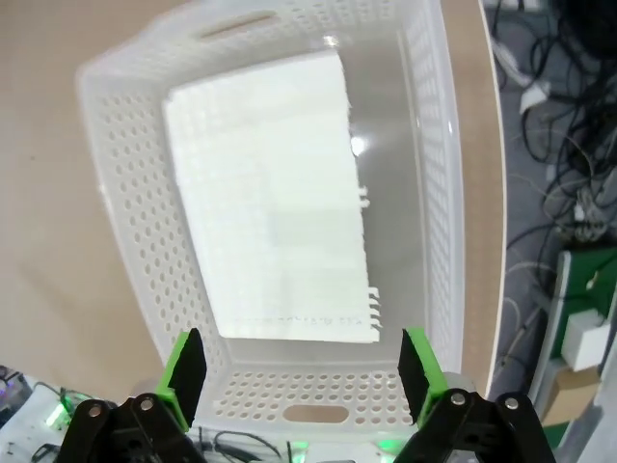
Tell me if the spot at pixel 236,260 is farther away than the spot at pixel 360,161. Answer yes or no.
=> Yes.
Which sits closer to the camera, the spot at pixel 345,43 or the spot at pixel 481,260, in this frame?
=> The spot at pixel 345,43.
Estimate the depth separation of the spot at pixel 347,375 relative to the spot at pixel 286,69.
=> About 0.068 meters.
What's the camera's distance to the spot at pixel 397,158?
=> About 0.229 meters.
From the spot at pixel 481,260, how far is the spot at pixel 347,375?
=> About 0.147 meters.
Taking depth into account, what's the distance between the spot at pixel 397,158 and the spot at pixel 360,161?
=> About 0.026 meters.
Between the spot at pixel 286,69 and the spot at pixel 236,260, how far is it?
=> About 0.152 meters.
